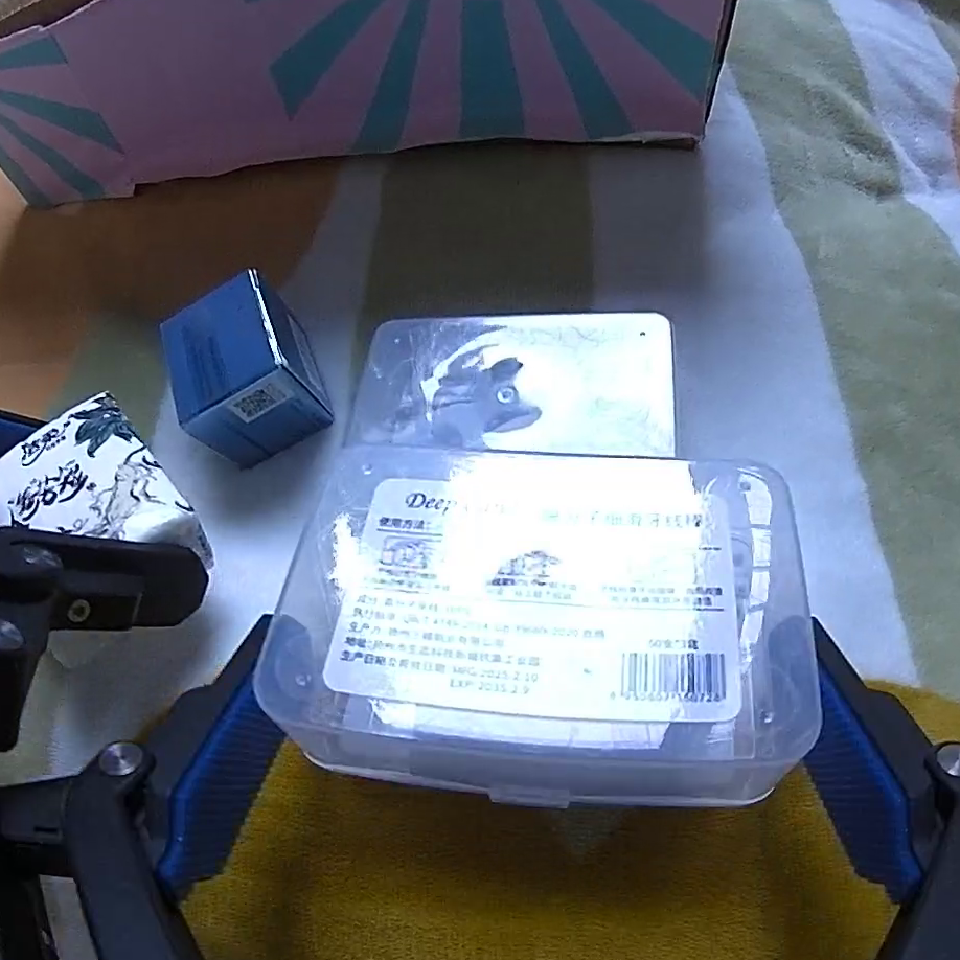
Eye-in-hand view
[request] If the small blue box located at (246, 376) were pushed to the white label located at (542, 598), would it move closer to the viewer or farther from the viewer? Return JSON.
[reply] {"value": "closer"}
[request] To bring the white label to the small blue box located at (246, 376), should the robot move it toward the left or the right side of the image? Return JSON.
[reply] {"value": "left"}
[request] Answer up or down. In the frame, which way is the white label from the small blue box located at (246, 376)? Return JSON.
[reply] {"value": "down"}
